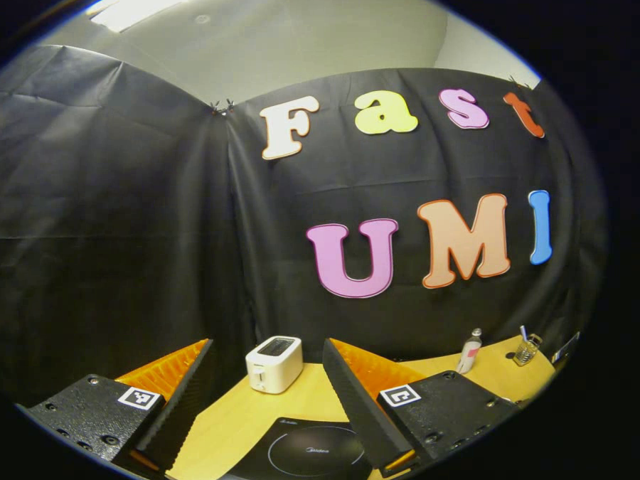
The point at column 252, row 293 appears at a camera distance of 36.4in.
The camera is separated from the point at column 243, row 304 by 36.1in.
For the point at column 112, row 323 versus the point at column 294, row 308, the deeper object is the point at column 294, row 308.
